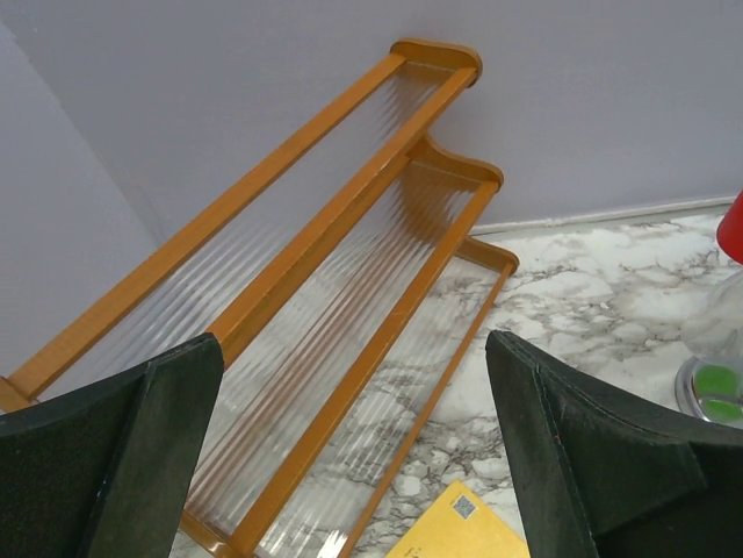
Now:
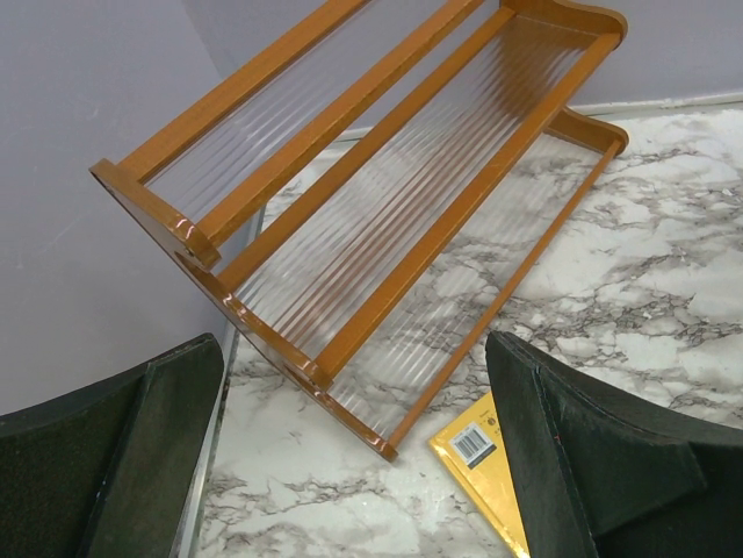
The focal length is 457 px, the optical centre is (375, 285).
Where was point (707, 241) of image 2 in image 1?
[593, 353]
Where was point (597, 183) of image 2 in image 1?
[496, 301]
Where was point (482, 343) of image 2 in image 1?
[403, 472]
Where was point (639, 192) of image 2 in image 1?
[532, 308]
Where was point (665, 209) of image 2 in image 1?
[556, 324]
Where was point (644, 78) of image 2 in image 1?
[527, 204]
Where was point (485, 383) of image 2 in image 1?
[407, 515]
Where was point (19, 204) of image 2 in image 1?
out of view
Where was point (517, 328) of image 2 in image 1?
[435, 453]
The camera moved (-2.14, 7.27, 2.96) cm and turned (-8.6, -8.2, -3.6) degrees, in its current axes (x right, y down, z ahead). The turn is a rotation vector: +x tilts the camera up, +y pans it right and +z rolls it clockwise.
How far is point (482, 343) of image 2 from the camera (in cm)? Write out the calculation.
Match in image 1: (403, 472)
Lens distortion: small
With the camera's turn undone = (403, 472) rotated by (8.6, 8.2, 3.6) degrees = (457, 402)
Shift in y = 402 - 343 = 59 px
Pixels from centre = 402 - 285 = 117 px
Depth = (focal length · move down - pixels from centre · move ahead) / shift = (457 · 7.27 - 117 · 2.96) / 59 = (3322.39 - 346.32) / 59 = 2976.07 / 59 = 50.4 cm
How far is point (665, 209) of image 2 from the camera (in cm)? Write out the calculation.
Match in image 1: (556, 324)
Lens distortion: small
With the camera's turn undone = (556, 324) rotated by (8.6, 8.2, 3.6) degrees = (635, 270)
Shift in y = 270 - 209 = 61 px
Pixels from centre = 270 - 285 = -15 px
Depth = (focal length · move down - pixels from centre · move ahead) / shift = (457 · 7.27 - (-15) · 2.96) / 61 = (3322.39 - (-44.4)) / 61 = 3366.79 / 61 = 55.2 cm
